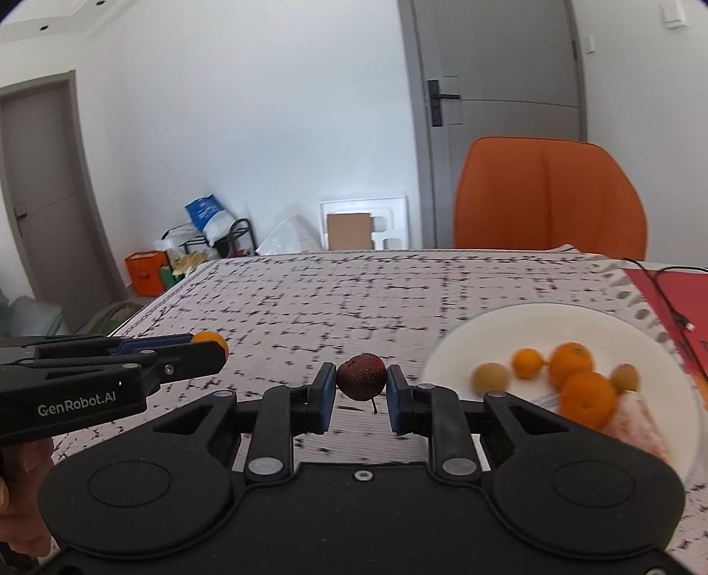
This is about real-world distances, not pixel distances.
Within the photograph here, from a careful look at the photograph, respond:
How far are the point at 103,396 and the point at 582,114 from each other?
1.827 meters

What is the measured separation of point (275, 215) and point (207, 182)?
534 mm

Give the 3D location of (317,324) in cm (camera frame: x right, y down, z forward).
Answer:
(-4.7, 3.4, 33.6)

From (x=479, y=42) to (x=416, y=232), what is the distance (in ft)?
3.461

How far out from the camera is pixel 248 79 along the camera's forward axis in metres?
1.474

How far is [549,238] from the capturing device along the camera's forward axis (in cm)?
65.9

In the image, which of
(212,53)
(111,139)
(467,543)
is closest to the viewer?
(467,543)

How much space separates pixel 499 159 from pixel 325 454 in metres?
0.655

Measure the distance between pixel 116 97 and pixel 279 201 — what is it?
65.32 inches

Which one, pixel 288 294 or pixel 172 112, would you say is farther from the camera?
pixel 172 112

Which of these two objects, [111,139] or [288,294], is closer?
[288,294]

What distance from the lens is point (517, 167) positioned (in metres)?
0.625

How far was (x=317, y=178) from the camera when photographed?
5.547 feet

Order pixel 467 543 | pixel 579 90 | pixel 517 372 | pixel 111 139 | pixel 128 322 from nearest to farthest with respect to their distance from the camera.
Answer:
1. pixel 467 543
2. pixel 517 372
3. pixel 128 322
4. pixel 579 90
5. pixel 111 139

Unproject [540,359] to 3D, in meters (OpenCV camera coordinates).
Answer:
(0.134, 0.051, 0.222)

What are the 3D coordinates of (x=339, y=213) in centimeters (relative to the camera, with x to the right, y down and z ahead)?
(-12.9, -41.0, 170.6)

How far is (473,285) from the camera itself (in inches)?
14.30

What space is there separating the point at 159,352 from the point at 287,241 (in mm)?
1594

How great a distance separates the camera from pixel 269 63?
1410 millimetres

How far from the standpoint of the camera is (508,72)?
3.910ft

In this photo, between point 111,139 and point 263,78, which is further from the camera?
point 111,139

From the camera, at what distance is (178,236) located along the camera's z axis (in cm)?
185.6

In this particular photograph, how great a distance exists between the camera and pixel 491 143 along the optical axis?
63.0 cm
